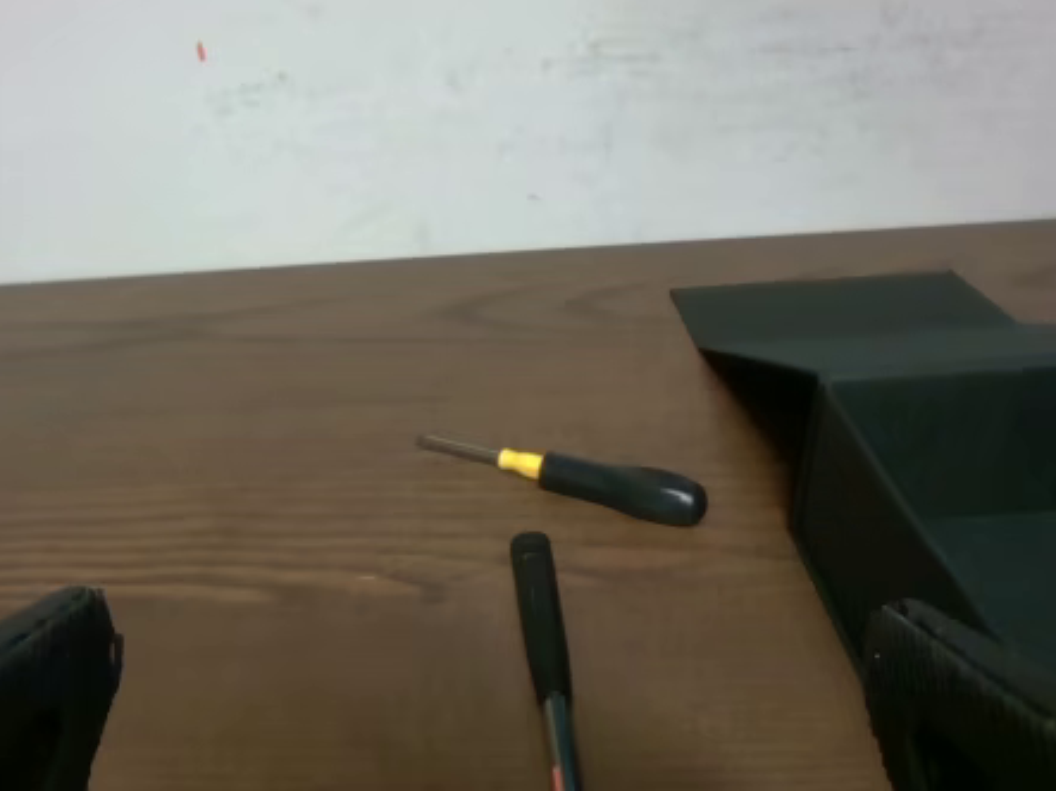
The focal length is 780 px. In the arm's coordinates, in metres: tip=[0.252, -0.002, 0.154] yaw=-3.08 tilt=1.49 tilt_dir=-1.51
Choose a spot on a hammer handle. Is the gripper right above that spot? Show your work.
Hammer handle: pixel (542, 627)
Going straight down, the gripper lands: below the image
Gap right in the image: about 0.008 m
Gap up in the image: about 0.137 m
Image right, in the arm's axes = (cos(yaw), sin(yaw)) = (cos(-3.08), sin(-3.08)) = (-0.998, -0.062)
Image up, in the arm's axes = (-sin(yaw), cos(yaw)) = (0.062, -0.998)
Move = gap right * image right + gap up * image up = 0.008 * (-0.998, -0.062) + 0.137 * (0.062, -0.998) = (0.001, -0.137) m
New position = tip + move = (0.252, -0.002) + (0.001, -0.137) = (0.253, -0.139) m
Length of the move = sqrt(0.001^2 + (-0.137)^2) = 0.137 m
Lined up (within 0.02 m)? 0.137 >= 0.02, so no
